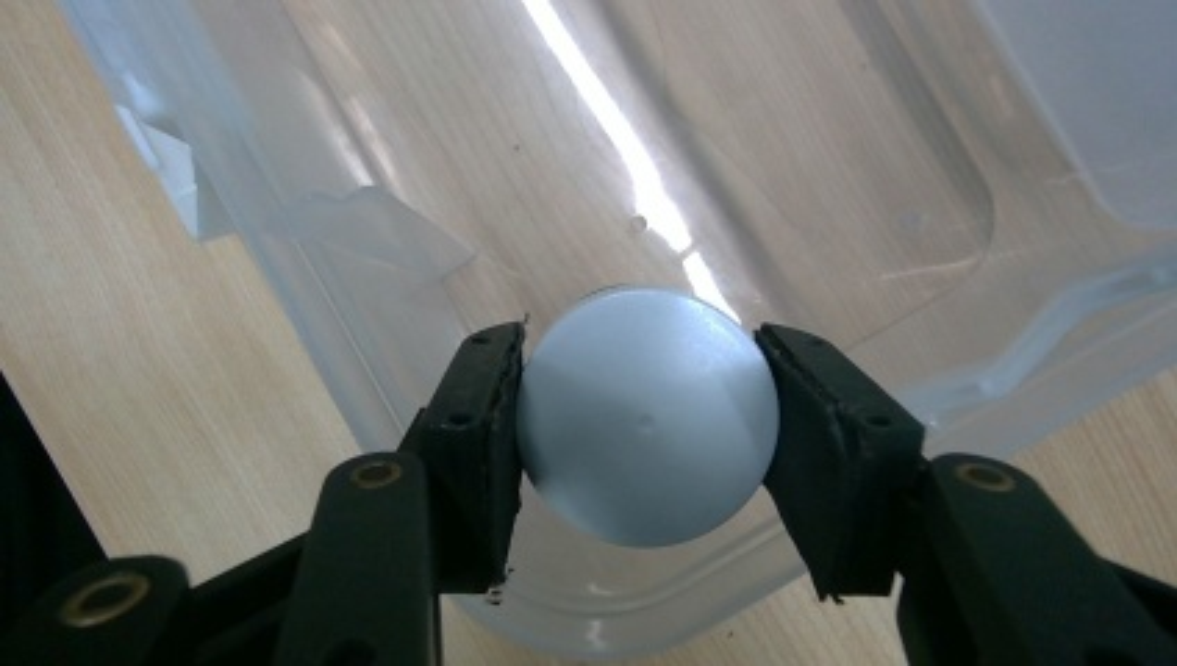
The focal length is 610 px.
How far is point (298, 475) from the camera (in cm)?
20.9
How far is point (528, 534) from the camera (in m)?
0.206
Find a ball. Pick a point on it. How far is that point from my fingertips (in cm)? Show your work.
Where the fingertips would meet: pixel (635, 367), depth ≈ 11.2 cm
Ball: pixel (648, 392), depth ≈ 8.6 cm
Ahead = object depth - fingertip depth = 8.6 - 11.2 = -2.6 cm
Right of the fingertips ≈ 0.0 cm
Down from the fingertips ≈ 0.2 cm
Distance = sqrt(ahead^2 + right^2 + down^2) = sqrt((-2.6)^2 + 0.0^2 + 0.2^2) = 2.6 cm
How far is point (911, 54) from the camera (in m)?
0.202
